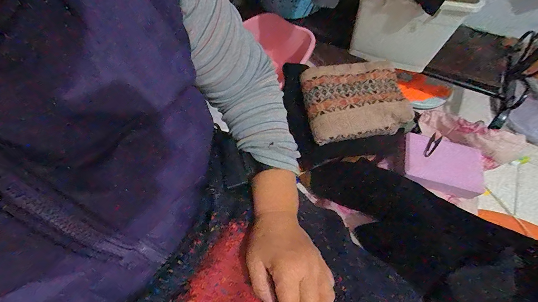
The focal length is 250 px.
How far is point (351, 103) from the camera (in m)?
0.696
